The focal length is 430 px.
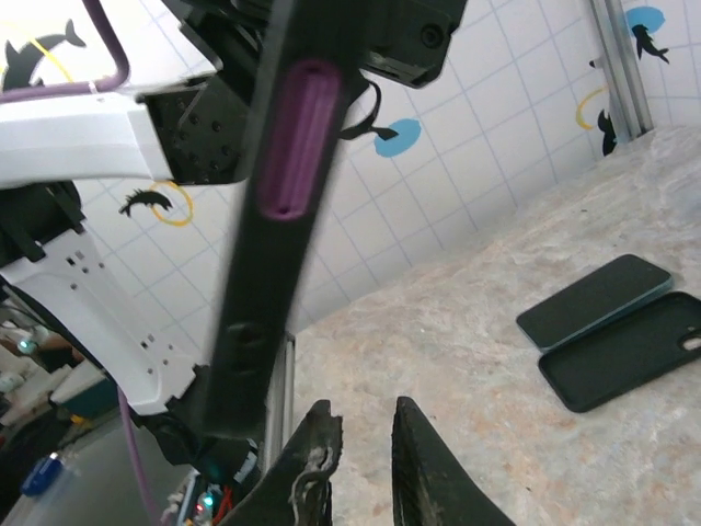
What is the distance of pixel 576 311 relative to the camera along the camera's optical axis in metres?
0.442

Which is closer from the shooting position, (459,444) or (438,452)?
(438,452)

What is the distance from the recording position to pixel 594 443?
0.334 m

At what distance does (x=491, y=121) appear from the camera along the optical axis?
2.372ft

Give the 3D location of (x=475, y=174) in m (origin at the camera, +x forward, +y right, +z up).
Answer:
(0.754, 0.213, 0.156)

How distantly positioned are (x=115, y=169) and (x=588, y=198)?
1.980 ft

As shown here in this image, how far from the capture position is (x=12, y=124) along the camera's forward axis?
0.286m

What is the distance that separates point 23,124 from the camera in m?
0.284

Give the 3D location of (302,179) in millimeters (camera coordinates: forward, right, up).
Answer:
(58, -7, 11)

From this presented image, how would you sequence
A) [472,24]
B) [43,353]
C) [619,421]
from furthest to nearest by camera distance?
[43,353], [472,24], [619,421]

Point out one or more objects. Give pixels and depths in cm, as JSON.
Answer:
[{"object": "empty case", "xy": [630, 351], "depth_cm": 37.6}, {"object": "loose phone", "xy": [597, 301], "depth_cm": 43.6}]

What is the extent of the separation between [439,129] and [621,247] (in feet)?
1.129

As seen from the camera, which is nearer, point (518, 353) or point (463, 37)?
point (518, 353)

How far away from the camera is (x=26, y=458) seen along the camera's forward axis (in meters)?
0.994

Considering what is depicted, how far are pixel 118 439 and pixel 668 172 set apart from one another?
99.1 cm

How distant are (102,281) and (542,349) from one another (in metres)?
0.437

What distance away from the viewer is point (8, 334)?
4.021 ft

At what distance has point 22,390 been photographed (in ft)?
4.002
